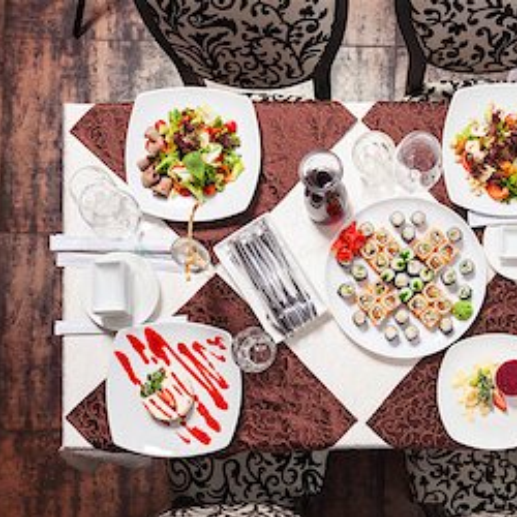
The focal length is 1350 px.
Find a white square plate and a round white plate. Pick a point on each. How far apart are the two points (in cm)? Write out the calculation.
White square plate: at (222, 108), depth ≈ 268.7 cm
Round white plate: at (427, 336), depth ≈ 268.9 cm
Offset in the image plane ≈ 61.1 cm
Depth offset = 268.9 - 268.7 = 0.2 cm
Total distance = sqrt(offset in the image plane^2 + depth offset^2) = sqrt(61.1^2 + 0.2^2) = 61.1 cm
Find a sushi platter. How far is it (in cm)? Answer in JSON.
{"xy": [406, 278], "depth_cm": 268.2}
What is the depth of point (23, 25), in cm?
343.9
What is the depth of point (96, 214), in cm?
262.3
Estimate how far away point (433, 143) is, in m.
2.70
